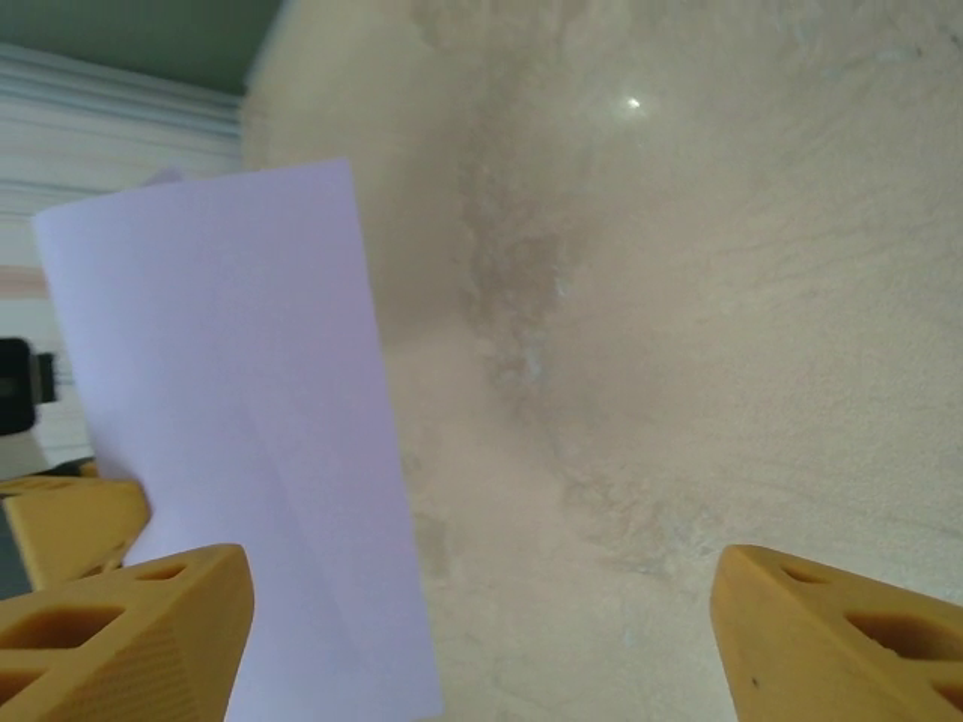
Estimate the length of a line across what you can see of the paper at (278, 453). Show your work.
Actual span ~ 9.0 cm
Opposite edges: (138, 478), (395, 433)
Span in the image = sqrt((395 - 138)**2 + (478 - 433)**2) = 261 px
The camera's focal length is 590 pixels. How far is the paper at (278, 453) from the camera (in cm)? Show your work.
Depth = focal length * actual span / span in the image = 590 * 9.0 / 261 = 20.3 cm
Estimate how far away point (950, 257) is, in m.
0.16
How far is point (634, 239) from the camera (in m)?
0.25
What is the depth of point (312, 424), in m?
0.21
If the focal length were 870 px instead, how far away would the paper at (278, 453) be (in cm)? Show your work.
Depth = focal length * actual span / span in the image = 870 * 9.0 / 261 = 30.0 cm
